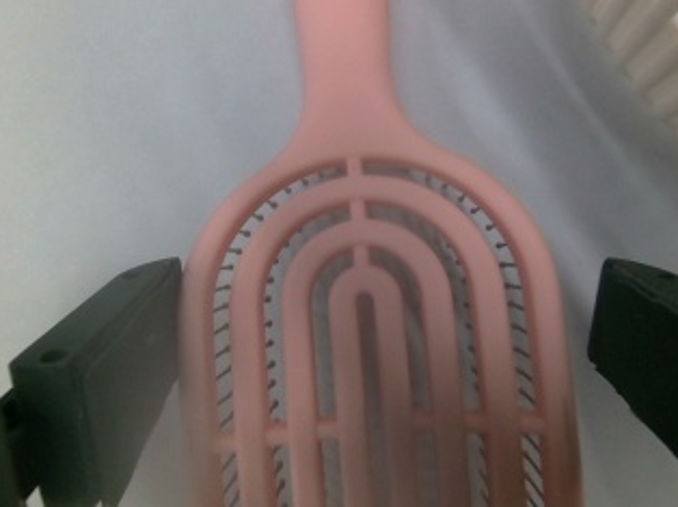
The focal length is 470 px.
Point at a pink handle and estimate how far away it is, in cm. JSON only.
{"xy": [344, 24], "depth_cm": 8.9}
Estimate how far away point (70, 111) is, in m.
0.14
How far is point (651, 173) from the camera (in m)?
0.11
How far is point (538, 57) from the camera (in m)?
0.12
